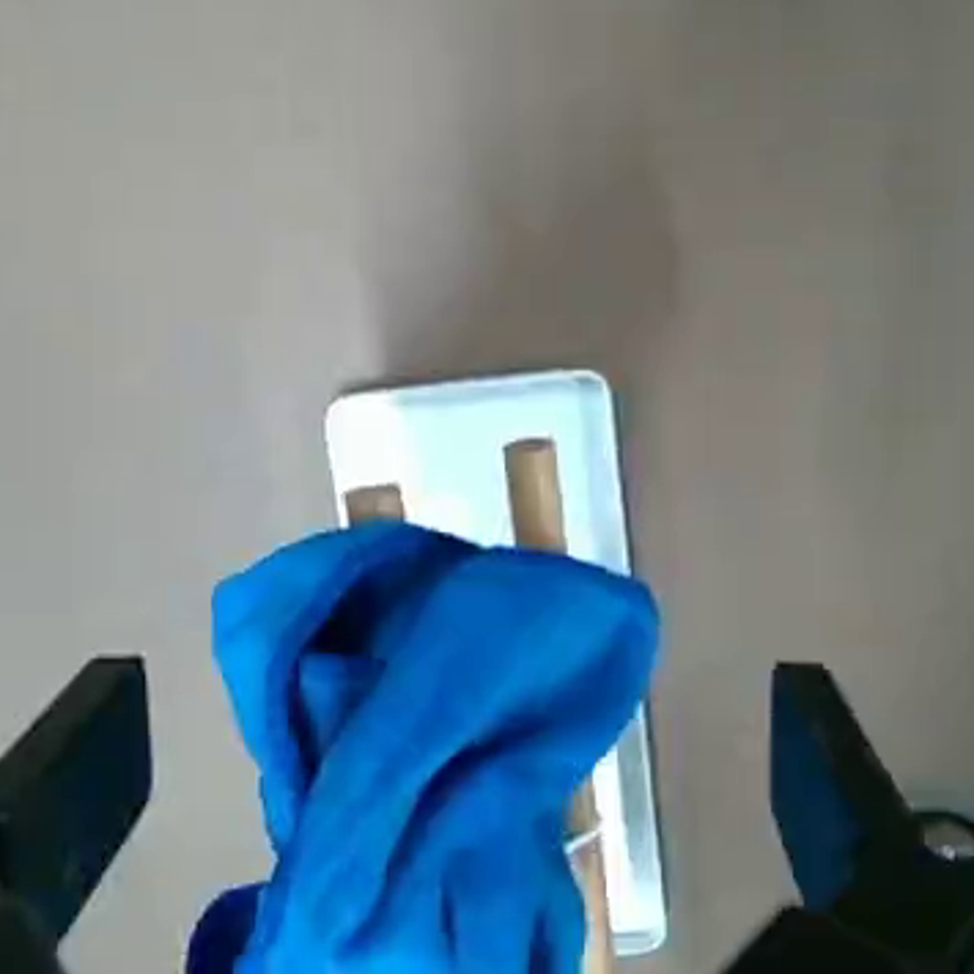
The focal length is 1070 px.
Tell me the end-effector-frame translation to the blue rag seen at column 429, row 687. 1.5 centimetres to the left; 4.2 centimetres down; 8.4 centimetres forward
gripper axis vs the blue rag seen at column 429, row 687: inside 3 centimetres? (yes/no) no
